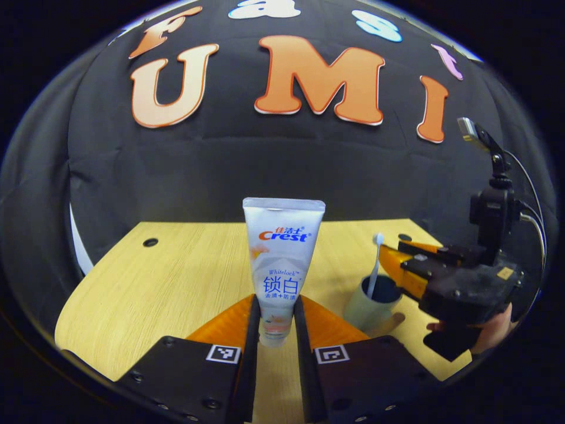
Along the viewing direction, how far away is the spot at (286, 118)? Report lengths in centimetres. 46.4 centimetres.
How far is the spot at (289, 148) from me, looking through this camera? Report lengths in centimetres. 52.2 centimetres.
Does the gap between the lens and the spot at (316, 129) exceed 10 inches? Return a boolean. True
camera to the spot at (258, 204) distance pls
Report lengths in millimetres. 98 millimetres.
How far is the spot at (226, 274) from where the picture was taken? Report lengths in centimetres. 43.3 centimetres.
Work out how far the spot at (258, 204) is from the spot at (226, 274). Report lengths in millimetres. 401 millimetres.
